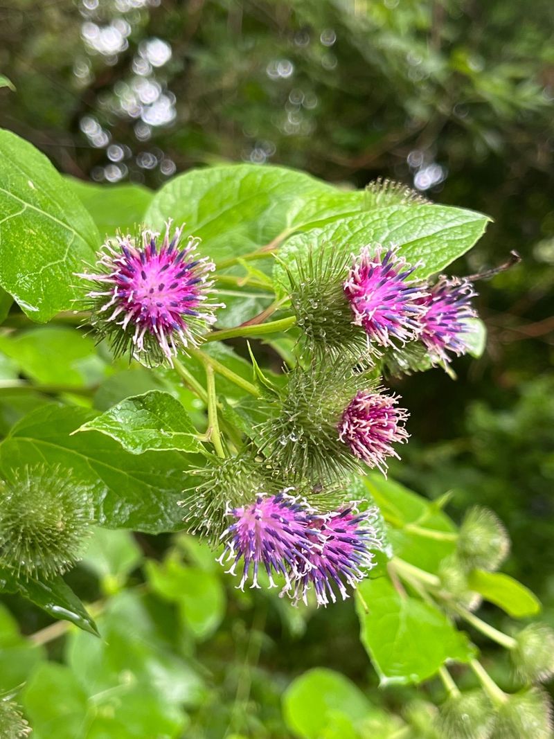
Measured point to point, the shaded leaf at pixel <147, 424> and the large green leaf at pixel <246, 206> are 7.6 centimetres apart.
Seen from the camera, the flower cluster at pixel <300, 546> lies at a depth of 17.5 centimetres.
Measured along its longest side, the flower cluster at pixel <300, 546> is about 2.7 centimetres.
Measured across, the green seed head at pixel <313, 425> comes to 2.4 centimetres.
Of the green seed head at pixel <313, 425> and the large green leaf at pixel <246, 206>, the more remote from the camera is the large green leaf.
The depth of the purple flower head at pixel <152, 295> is 17.4 centimetres.
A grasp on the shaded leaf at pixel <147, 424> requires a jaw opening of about 1.1 centimetres.
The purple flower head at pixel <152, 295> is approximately 2.3 centimetres in width.
